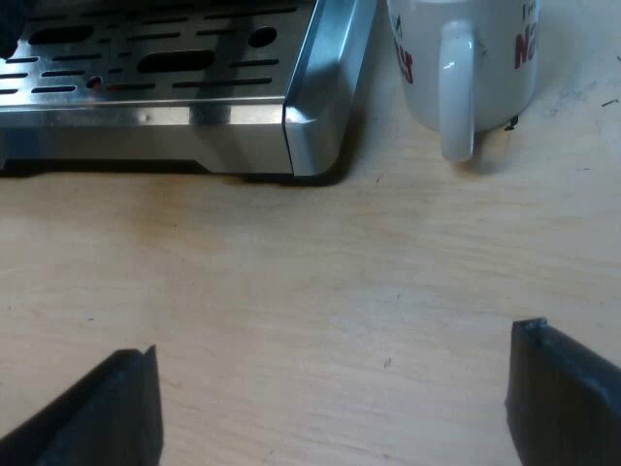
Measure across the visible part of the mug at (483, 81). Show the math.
Physical size ≈ 7.8 cm
Opposite edges: (404, 81), (537, 81)
Size in pixels = 537 - 404 = 133 px
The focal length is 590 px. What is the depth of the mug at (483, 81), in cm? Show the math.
Depth = focal length * physical size / size in pixels = 590 * 7.8 / 133 = 34.6 cm
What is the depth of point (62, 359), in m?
0.35
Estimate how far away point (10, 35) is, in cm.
27.0
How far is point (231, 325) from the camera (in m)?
0.33
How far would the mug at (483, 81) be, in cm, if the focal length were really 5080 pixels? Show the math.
Depth = focal length * physical size / size in pixels = 5080 * 7.8 / 133 = 297.9 cm
